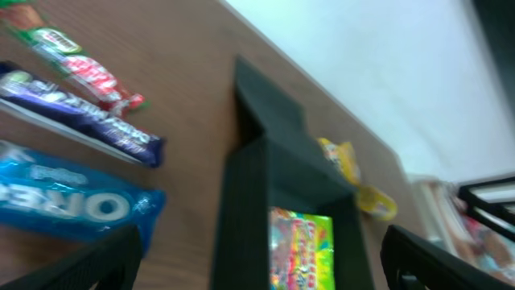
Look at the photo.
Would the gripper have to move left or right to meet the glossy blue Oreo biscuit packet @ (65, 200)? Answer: left
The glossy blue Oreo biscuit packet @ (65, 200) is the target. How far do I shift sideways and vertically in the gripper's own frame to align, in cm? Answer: left 12.8 cm, down 3.6 cm
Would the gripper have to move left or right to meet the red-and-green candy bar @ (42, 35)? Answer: left
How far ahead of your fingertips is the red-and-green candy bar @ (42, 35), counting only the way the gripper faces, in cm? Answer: 16.7 cm
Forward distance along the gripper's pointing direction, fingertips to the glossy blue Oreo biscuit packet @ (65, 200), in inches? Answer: 2.6 in
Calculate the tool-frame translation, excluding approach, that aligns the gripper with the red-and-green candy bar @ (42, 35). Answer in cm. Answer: left 18.4 cm, up 5.9 cm
